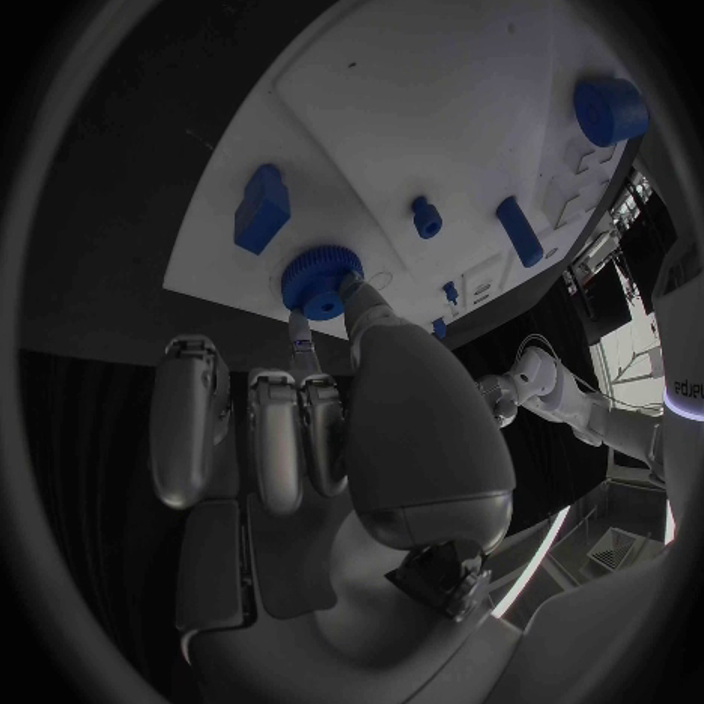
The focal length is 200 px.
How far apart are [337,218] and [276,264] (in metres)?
0.04

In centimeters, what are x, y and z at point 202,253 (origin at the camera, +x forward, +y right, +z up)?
(8.7, -8.2, 4.3)

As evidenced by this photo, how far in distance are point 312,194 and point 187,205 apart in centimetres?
6.3

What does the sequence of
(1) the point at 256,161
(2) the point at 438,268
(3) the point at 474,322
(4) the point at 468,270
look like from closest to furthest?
1. (1) the point at 256,161
2. (2) the point at 438,268
3. (4) the point at 468,270
4. (3) the point at 474,322

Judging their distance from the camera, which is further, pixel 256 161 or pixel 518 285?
pixel 518 285

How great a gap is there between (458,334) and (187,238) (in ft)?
1.76

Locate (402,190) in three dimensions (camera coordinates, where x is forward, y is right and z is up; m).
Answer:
(0.081, 0.024, 0.060)

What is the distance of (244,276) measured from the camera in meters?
0.12

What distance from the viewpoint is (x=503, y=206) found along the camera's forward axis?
0.10 meters

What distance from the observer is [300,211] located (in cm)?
9.1

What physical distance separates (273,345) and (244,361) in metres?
0.05

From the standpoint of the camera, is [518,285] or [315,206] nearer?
[315,206]

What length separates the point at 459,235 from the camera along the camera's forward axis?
120mm

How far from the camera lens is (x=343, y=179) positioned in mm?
83

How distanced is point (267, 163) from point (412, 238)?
3.43 inches

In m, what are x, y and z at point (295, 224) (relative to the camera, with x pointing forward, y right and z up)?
(0.097, -0.030, 0.054)

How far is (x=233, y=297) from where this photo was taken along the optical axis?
126 millimetres

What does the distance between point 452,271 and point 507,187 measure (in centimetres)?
10.4

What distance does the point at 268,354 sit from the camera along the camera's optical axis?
238 mm

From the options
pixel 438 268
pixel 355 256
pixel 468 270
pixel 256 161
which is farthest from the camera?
pixel 468 270

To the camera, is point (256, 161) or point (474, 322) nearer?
point (256, 161)

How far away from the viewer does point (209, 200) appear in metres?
0.07

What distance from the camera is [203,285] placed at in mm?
105
